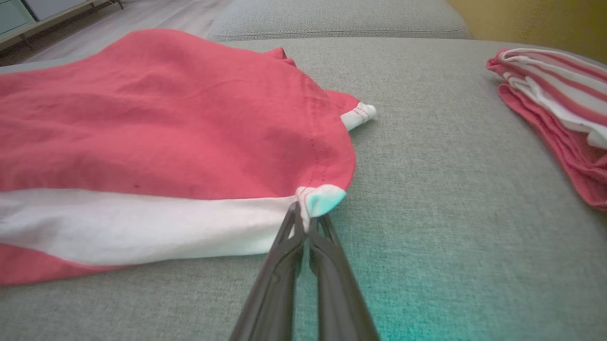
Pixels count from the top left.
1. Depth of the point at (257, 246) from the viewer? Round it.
~11 centimetres
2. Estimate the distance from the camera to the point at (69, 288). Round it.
~10 centimetres
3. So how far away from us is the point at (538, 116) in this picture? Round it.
~15 centimetres
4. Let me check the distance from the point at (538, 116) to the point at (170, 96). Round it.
~24 centimetres
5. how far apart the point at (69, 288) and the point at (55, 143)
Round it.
~8 centimetres
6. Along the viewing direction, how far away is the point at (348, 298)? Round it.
~6 centimetres
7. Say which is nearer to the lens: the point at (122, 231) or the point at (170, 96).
The point at (122, 231)
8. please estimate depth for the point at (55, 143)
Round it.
~12 centimetres
